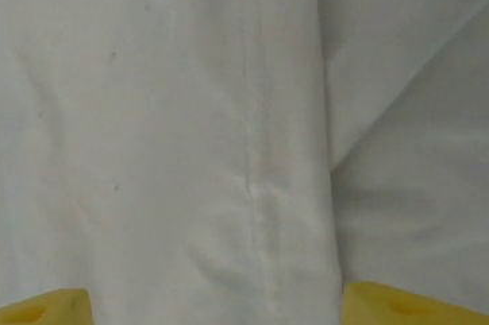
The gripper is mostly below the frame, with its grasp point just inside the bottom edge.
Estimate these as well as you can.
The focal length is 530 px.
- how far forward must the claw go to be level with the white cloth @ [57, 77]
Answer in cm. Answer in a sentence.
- Along the gripper's pointing direction, the white cloth @ [57, 77] lies ahead of the fingertips by 10.5 centimetres.
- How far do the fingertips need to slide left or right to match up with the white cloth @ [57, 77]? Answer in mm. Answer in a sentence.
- Measured sideways from the fingers, the position of the white cloth @ [57, 77] is 55 millimetres to the left.
